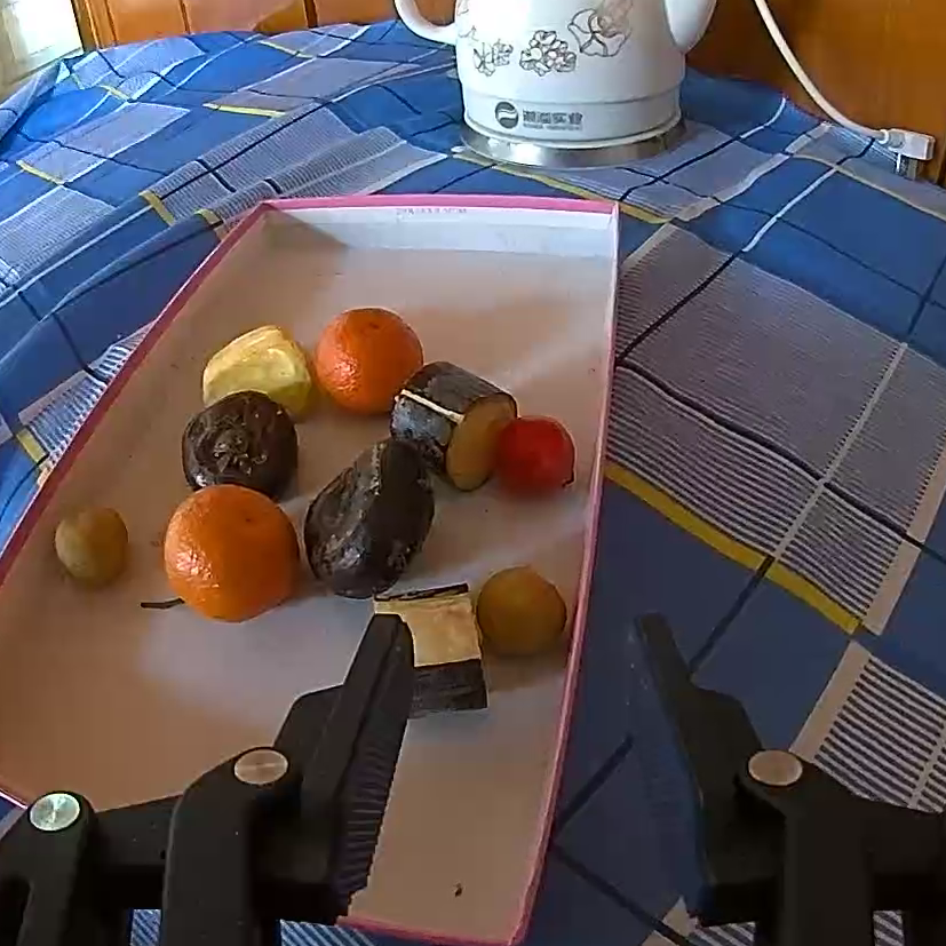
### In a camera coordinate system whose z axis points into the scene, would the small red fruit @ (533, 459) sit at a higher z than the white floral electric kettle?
no

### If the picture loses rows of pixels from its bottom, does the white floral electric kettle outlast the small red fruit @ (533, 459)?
yes

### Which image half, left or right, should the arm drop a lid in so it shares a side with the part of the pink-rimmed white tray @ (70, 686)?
left

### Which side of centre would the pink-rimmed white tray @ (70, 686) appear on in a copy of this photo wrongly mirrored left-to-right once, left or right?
right

